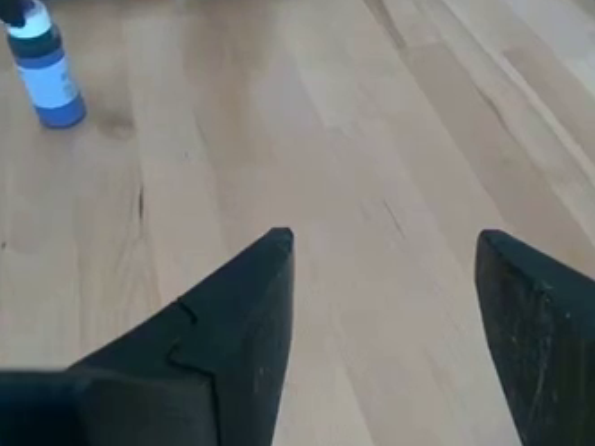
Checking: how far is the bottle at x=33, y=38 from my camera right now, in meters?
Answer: Looks like 0.391m.
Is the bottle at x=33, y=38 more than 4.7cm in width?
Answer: No.
